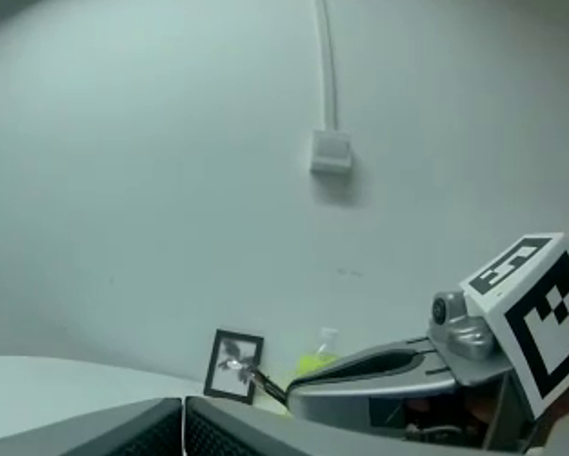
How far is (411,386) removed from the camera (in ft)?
0.491

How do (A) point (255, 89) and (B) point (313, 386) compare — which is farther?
(A) point (255, 89)

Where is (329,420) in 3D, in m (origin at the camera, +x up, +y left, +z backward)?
(-0.117, -0.036, -0.156)

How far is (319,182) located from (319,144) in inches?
3.49

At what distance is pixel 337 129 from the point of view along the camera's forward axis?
2.325ft

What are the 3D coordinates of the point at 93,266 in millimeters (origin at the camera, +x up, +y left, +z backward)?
(-98, 511, -622)

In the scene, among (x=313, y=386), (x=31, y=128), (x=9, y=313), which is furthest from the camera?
(x=31, y=128)

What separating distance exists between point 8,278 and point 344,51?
1.259 meters

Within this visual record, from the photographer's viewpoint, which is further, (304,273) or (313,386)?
(304,273)

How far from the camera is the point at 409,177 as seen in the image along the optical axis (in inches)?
27.67

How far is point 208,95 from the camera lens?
70.7cm

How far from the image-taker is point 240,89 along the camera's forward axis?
713 mm

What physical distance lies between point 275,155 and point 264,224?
173 mm

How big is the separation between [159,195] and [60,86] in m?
0.601

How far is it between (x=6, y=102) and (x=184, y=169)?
88.5cm

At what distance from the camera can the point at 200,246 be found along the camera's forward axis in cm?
64.9

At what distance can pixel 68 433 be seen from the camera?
0.047 meters

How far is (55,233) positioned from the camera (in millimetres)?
625

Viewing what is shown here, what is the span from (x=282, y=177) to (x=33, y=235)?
30.39 inches

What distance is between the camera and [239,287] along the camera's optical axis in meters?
0.641

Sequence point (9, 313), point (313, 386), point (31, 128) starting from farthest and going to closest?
1. point (31, 128)
2. point (9, 313)
3. point (313, 386)

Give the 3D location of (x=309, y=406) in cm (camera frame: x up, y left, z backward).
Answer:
(-11.2, -2.3, -16.3)
